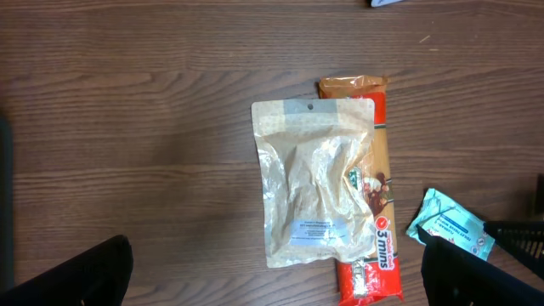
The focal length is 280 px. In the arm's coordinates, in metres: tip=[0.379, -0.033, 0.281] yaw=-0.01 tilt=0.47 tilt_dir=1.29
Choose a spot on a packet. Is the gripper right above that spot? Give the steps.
Packet: at (314, 133)
Where the gripper would land: (244, 176)
Error right in the picture ≈ 0.092 m
Error up in the picture ≈ 0.060 m
Picture right, in the arm's axes = (cos(yaw), sin(yaw)) = (cos(-0.01), sin(-0.01)) = (1.000, -0.010)
Picture up, in the arm's axes = (-sin(yaw), cos(yaw)) = (0.010, 1.000)
Move = error right × picture right + error up × picture up = 0.092 × (1.000, -0.010) + 0.060 × (0.010, 1.000) = (0.093, 0.059) m
New position = tip + move = (0.379, -0.033) + (0.093, 0.059) = (0.472, 0.026) m
Length of the move = √(0.093² + 0.059²) = 0.110 m
Lined up (within 0.02 m)? 0.110 ≥ 0.02, so no
